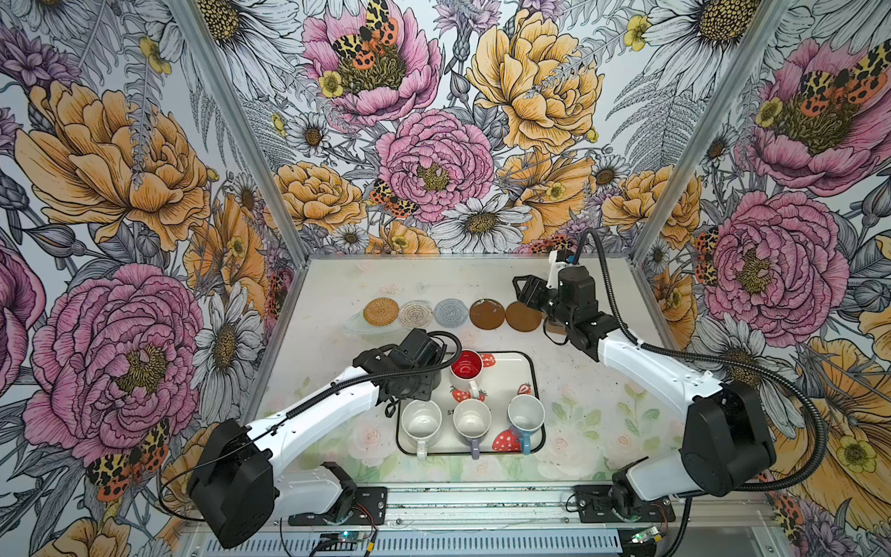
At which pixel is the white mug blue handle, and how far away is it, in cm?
(521, 409), 80.1 cm
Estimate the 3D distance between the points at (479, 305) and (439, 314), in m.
0.13
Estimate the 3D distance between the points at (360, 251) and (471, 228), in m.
0.41
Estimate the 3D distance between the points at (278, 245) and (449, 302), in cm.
58.6
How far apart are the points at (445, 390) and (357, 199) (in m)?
0.64
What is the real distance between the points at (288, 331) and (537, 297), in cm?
73.9
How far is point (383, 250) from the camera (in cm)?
127.8
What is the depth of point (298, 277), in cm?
125.8
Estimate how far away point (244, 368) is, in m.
0.94
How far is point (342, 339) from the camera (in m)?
1.04
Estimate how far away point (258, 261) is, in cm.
103.3
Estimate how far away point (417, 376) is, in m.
0.73
